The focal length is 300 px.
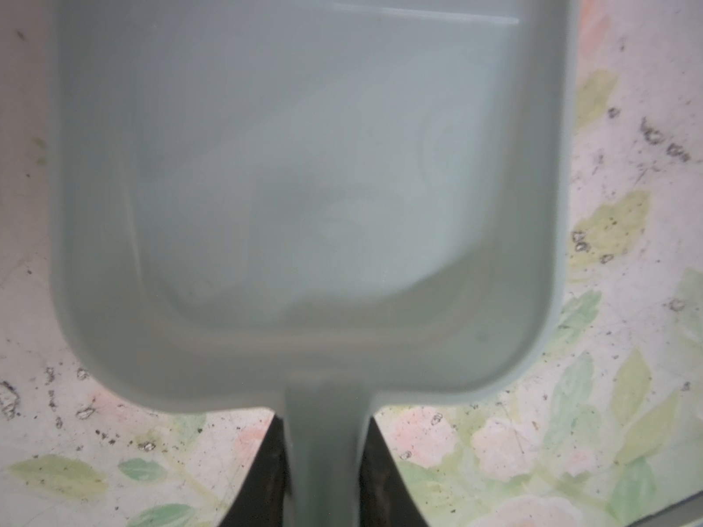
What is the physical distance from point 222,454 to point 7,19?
19.1cm

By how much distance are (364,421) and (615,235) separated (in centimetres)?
15.5

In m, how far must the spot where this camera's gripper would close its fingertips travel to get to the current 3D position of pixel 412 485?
0.114

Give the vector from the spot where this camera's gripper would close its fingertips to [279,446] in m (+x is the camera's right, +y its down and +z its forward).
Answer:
(-0.009, -0.003, -0.017)

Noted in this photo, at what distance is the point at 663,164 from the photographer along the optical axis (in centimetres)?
15.0

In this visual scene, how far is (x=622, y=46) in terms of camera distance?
5.22 inches

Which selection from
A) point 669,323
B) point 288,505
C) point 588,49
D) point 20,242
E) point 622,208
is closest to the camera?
point 288,505

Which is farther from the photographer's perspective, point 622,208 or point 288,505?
point 622,208

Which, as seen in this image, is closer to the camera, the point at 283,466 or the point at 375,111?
the point at 283,466

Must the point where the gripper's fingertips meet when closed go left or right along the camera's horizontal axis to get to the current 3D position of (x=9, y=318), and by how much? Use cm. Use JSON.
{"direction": "left", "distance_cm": 13.8}

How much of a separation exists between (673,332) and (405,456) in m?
0.155

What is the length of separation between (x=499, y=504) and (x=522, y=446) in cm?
3.9

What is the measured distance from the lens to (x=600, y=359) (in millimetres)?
173

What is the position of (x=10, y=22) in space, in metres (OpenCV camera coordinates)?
(-0.122, -0.081, 0.091)

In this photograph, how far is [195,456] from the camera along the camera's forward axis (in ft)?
0.481

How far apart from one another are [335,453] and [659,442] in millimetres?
229

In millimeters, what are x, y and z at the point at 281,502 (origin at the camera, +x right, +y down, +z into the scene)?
(-17, 54, 72)

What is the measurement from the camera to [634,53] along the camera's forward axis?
0.441 ft

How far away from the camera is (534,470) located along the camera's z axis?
0.611ft

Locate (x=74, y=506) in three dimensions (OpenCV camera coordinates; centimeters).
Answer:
(-14.2, 11.7, 14.2)

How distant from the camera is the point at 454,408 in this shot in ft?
0.544

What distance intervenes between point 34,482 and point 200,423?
0.285 feet

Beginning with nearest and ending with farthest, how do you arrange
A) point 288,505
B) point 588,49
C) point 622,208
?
point 288,505
point 588,49
point 622,208

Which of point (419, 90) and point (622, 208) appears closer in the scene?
point (419, 90)

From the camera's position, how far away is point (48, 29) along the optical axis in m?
0.094

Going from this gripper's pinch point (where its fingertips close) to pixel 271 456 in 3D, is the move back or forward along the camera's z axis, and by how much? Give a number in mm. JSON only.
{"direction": "back", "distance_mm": 20}

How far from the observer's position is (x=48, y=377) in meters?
0.124
